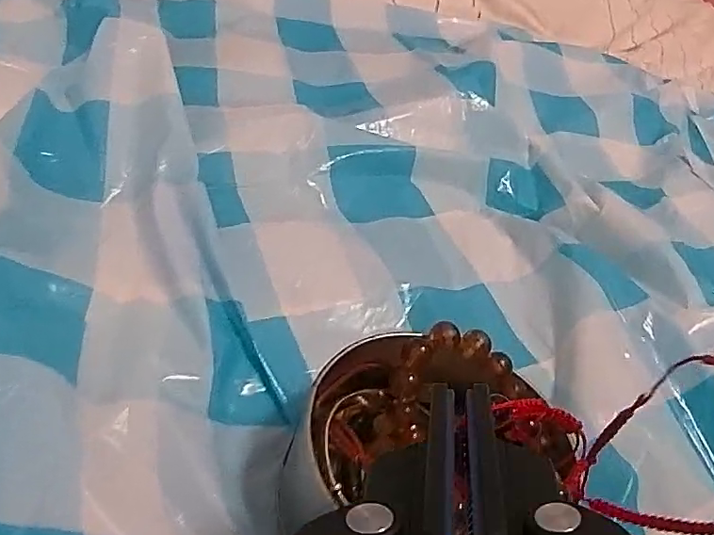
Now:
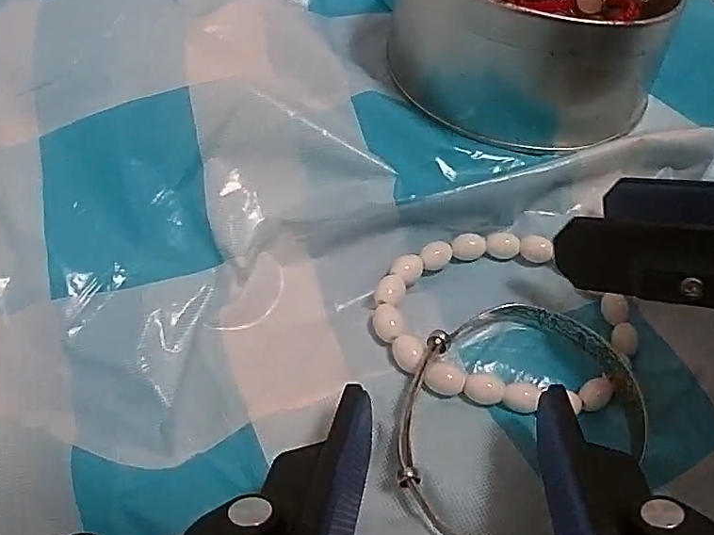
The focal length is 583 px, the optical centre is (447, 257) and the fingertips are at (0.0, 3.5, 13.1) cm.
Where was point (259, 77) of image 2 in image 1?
[148, 534]
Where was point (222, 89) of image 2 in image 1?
out of view
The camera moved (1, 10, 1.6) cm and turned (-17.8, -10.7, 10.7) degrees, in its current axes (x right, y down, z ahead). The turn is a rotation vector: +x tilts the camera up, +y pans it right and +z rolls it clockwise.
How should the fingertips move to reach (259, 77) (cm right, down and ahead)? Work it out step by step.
Match in image 1: (148, 534)
Lens distortion: too large to triangulate
Depth by eye ~ 16.8 cm
Right of the camera ~ -5.8 cm
Down from the camera ~ -5.6 cm
From the fingertips = (right, down, depth) - fingertips = (-5.8, -5.6, 16.8) - (0.0, 3.5, 13.1) = (-5.8, -9.1, 3.7) cm
Is that point where the fingertips would close? no
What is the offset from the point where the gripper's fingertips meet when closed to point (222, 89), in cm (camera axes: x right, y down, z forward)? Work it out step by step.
Match in image 1: out of view, so can't triangulate
Depth by eye ~ 15.8 cm
Right of the camera ~ -6.6 cm
Down from the camera ~ -5.0 cm
From the fingertips = (right, down, depth) - fingertips = (-6.6, -5.0, 15.8) - (0.0, 3.5, 13.1) = (-6.6, -8.5, 2.7) cm
Is that point where the fingertips would close? no
